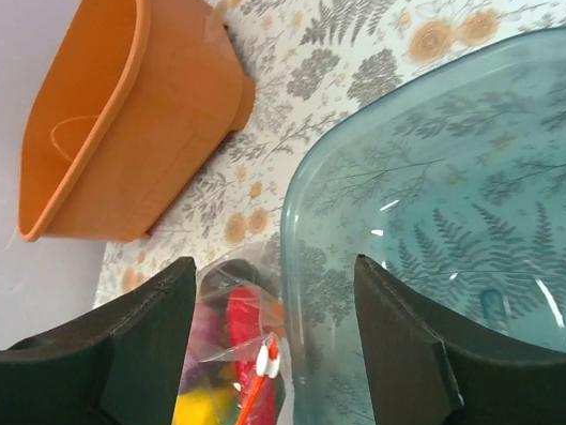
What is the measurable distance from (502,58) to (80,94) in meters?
0.65

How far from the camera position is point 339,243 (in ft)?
1.28

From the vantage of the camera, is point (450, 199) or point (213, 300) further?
point (213, 300)

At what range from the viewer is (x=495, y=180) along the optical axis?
30.2cm

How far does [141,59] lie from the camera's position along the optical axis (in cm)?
40.0

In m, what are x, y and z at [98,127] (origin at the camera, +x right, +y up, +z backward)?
(-0.189, 0.086, -0.426)

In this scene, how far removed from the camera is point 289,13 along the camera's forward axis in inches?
20.28

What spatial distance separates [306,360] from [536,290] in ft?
0.68

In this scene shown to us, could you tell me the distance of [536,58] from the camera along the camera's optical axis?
0.23 m

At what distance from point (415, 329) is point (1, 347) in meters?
0.82

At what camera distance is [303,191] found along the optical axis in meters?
0.33

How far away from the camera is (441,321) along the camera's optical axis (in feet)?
0.29

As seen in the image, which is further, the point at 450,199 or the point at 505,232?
the point at 450,199

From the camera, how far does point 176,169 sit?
54.0 cm

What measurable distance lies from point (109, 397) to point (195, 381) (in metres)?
0.29

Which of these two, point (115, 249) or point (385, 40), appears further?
point (115, 249)

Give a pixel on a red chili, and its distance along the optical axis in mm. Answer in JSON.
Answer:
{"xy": [246, 327], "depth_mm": 325}

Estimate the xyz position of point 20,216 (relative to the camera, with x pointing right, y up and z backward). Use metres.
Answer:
(-0.373, -0.006, -0.588)
